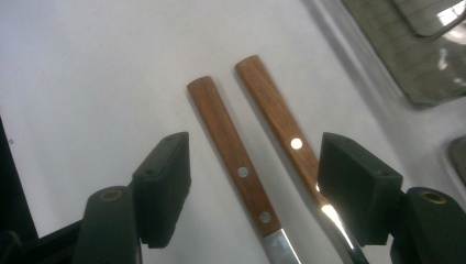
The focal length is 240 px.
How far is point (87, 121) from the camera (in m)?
0.150
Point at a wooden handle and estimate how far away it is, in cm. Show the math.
Location: (201, 88)
Edges: (197, 79), (272, 232)
Apparent size = √((272 − 197)² + (232 − 79)²) = 170 px
Physical size ≈ 9.7 cm
Distance from the camera = focal length × physical size ÷ apparent size = 240 × 9.7 ÷ 170 = 13.7 cm
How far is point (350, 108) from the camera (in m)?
0.153
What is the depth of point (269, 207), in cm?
13.2
